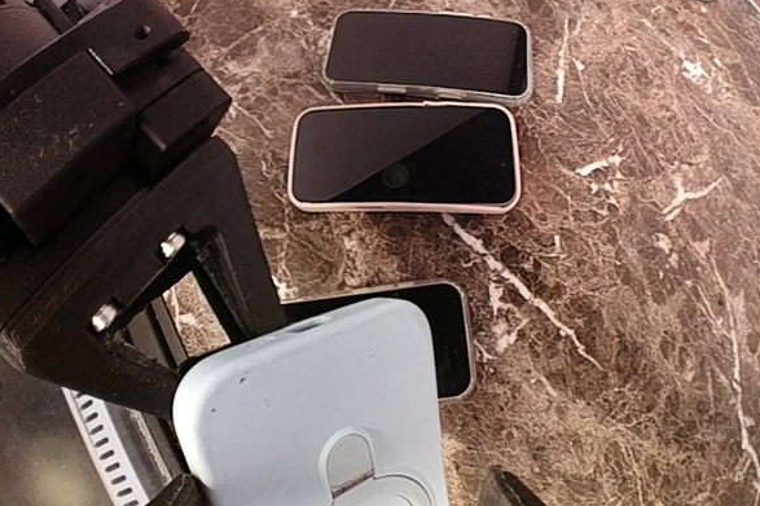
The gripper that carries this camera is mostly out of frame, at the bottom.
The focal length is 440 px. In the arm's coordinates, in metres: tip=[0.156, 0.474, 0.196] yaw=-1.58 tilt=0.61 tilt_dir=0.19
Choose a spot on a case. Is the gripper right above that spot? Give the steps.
Case: pixel (324, 483)
Spot straight below the gripper: (351, 481)
Gap right in the picture ~ -0.006 m
Gap up in the picture ~ 0.000 m
Picture right, in the arm's axes = (cos(yaw), sin(yaw)) = (cos(-1.58), sin(-1.58)) = (-0.009, -1.000)
Picture up, in the arm's axes = (-sin(yaw), cos(yaw)) = (1.000, -0.009)
Move = gap right * picture right + gap up * picture up = -0.006 * (-0.009, -1.000) + 0.000 * (1.000, -0.009) = (0.000, 0.006) m
Goal = tip + move = (0.156, 0.474) + (0.000, 0.006) = (0.156, 0.480) m
Distance to move = sqrt(0.000**2 + 0.006**2) = 0.006 m
Lined up (within 0.02 m)? 0.006 < 0.02, so yes
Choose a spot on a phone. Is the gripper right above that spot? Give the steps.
Phone: pixel (390, 52)
Spot straight below the gripper: (351, 481)
Gap right in the picture ~ 0.011 m
Gap up in the picture ~ 0.239 m
Picture right, in the arm's axes = (cos(yaw), sin(yaw)) = (cos(-1.58), sin(-1.58)) = (-0.009, -1.000)
Picture up, in the arm's axes = (-sin(yaw), cos(yaw)) = (1.000, -0.009)
Move = gap right * picture right + gap up * picture up = 0.011 * (-0.009, -1.000) + 0.239 * (1.000, -0.009) = (0.239, -0.013) m
Goal = tip + move = (0.156, 0.474) + (0.239, -0.013) = (0.395, 0.461) m
Distance to move = sqrt(0.239**2 + (-0.013)**2) = 0.239 m
Lined up (within 0.02 m)? 0.239 >= 0.02, so no
